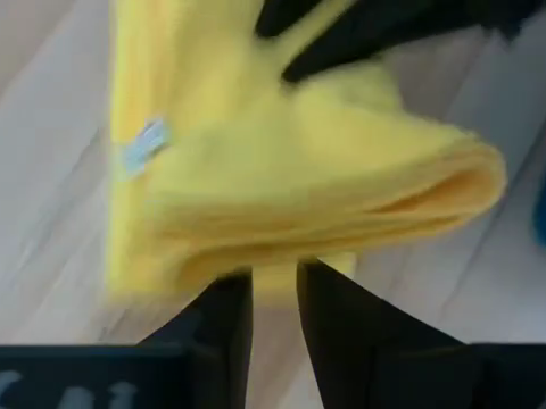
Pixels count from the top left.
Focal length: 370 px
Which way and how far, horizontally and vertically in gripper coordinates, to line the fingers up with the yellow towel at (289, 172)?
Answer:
Move the gripper 6 millimeters right and 25 millimeters up.
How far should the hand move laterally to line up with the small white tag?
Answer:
I'd say 45 millimeters left.
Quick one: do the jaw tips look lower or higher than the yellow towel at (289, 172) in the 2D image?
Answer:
In the 2D image, the jaw tips appear lower than the yellow towel at (289, 172).
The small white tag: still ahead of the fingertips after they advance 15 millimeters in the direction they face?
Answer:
yep
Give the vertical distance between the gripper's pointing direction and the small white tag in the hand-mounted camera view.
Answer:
29 millimeters up.
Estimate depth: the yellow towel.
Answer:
It's about 119 millimeters away.
